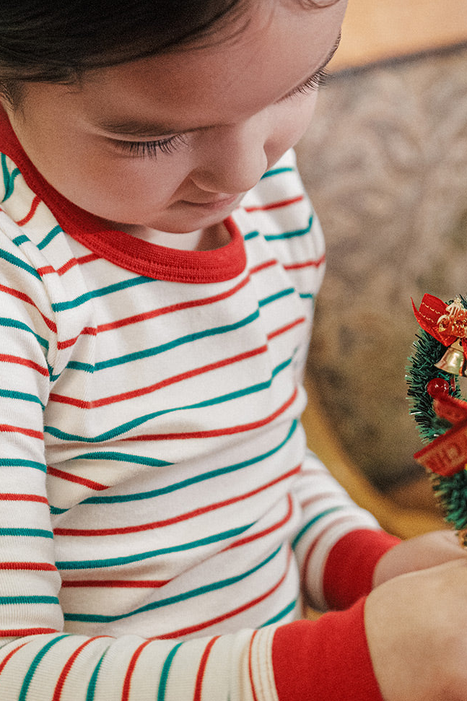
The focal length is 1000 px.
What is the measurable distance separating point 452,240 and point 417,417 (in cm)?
66

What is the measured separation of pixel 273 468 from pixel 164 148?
0.87ft

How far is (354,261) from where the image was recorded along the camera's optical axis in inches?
39.7

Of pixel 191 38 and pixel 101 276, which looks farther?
pixel 101 276

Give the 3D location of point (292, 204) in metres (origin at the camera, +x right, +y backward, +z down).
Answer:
(0.04, -0.74, -0.11)

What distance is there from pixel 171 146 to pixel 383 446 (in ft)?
2.08

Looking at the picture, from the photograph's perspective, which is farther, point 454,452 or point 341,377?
point 341,377

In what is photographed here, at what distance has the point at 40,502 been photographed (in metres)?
0.51

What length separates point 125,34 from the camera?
437 mm

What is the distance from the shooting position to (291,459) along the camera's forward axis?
2.31 feet

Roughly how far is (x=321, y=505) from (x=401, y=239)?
0.38 m

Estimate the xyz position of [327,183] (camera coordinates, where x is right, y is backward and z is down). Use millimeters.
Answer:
(90, -974, -161)

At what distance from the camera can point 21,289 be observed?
1.73 ft

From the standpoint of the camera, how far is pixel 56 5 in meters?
0.45

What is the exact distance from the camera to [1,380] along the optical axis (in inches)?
19.8

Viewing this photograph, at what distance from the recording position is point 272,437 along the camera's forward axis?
67 cm

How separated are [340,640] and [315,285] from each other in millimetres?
369

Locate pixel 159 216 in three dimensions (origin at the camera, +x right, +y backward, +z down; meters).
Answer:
(-0.04, -0.54, -0.07)

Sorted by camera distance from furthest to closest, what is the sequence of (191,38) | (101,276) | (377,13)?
(377,13) → (101,276) → (191,38)

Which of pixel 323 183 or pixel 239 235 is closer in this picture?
pixel 239 235

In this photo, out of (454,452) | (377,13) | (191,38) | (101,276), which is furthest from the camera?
(377,13)

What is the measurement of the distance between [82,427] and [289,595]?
0.23 meters

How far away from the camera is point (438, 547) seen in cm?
61
